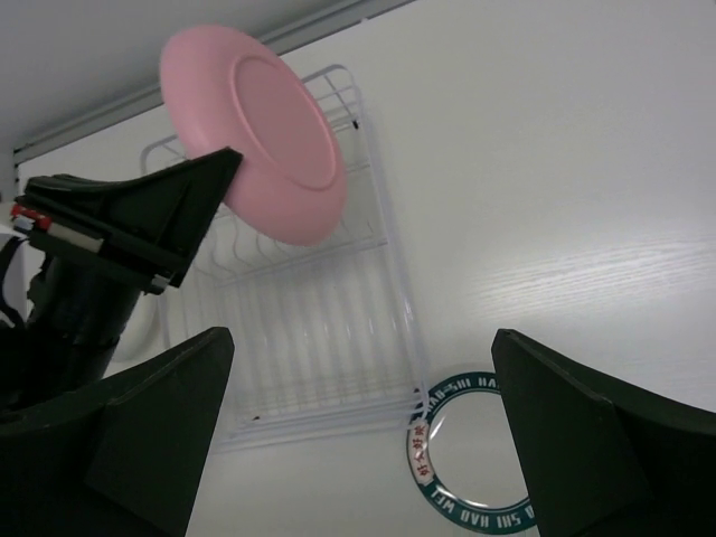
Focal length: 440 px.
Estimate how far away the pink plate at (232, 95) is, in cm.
32.3
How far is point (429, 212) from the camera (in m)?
0.56
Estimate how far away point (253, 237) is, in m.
0.64
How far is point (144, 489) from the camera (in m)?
0.09
